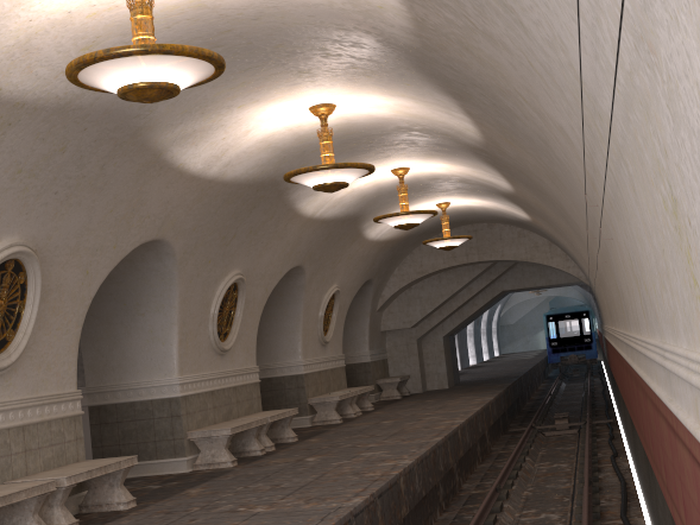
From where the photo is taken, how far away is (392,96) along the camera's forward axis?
1096 cm

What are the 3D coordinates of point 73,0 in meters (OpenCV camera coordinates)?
(-1.90, -1.80, 7.30)

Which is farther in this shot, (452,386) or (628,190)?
(452,386)

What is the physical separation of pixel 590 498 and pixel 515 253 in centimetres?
1222

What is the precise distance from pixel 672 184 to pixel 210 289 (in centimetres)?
1234

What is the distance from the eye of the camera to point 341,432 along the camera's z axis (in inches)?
674

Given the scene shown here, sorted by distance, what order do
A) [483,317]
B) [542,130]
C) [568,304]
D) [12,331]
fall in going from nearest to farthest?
[542,130] < [12,331] < [483,317] < [568,304]

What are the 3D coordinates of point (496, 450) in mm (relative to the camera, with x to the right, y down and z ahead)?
(2944, 3790, 21118)

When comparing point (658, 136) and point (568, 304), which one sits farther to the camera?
point (568, 304)

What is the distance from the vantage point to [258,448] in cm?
1482

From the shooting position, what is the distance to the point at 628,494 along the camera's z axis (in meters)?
14.1

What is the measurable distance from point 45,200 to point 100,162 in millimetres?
669

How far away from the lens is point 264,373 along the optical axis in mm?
19703

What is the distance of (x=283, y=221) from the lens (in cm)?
1586

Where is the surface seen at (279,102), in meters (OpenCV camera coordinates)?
(-0.73, -1.68, 11.08)

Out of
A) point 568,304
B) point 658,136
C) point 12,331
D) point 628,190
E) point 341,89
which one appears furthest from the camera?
point 568,304

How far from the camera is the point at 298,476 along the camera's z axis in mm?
11686

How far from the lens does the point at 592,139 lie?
15.6ft

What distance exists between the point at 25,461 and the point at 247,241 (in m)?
5.84

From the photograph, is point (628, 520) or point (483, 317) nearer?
point (628, 520)

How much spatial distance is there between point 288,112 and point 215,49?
2.57 m

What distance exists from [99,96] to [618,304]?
486 cm

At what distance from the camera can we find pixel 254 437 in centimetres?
1492
